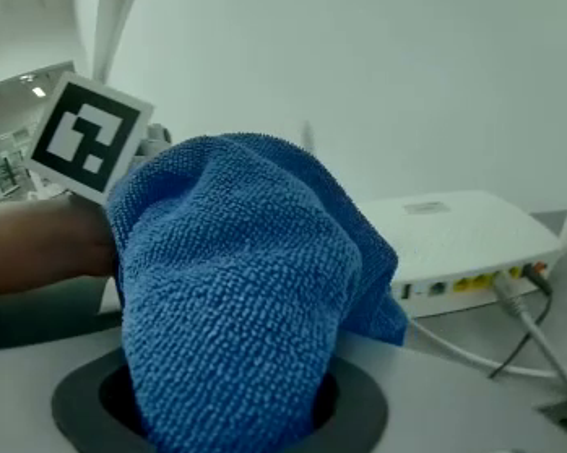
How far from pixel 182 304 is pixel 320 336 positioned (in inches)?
1.52

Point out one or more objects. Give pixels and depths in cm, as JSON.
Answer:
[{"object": "bunched blue cloth", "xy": [233, 289], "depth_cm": 6.1}]

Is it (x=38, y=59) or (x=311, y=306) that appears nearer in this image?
(x=311, y=306)

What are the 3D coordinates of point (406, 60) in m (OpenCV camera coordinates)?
(0.225, -0.274, 0.359)

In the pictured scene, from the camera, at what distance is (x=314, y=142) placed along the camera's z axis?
59.1 centimetres

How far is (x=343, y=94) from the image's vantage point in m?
0.47

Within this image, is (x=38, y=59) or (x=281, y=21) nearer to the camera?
(x=281, y=21)

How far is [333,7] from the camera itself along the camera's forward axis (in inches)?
14.91

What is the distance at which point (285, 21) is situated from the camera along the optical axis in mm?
464

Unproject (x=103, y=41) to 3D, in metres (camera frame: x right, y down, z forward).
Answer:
(-1.568, -1.674, 1.454)

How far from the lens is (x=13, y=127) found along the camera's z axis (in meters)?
2.89

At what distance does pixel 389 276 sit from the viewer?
0.11 meters

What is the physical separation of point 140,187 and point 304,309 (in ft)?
0.21

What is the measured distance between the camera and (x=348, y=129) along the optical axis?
1.676ft

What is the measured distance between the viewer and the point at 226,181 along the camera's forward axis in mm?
73

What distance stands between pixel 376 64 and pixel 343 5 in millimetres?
133

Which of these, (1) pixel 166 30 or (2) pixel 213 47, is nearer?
(2) pixel 213 47

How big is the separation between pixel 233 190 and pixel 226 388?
0.06 metres
